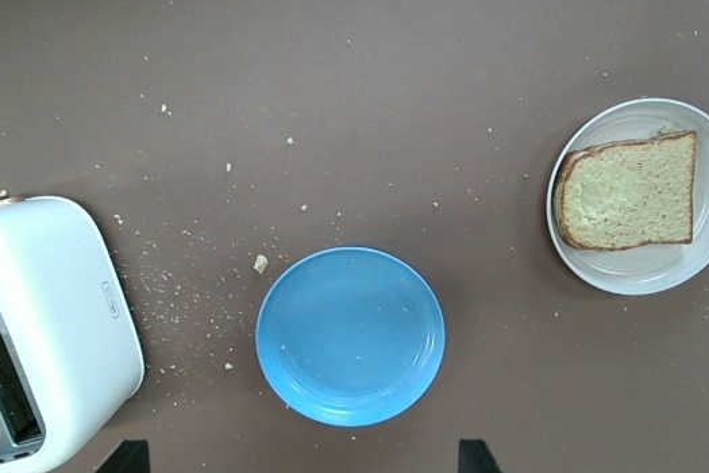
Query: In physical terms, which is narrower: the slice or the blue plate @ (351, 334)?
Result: slice
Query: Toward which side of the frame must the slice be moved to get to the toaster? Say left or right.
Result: left
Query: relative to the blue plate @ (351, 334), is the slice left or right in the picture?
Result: right
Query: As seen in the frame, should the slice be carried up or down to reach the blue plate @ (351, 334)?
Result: down
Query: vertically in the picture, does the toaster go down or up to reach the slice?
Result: up
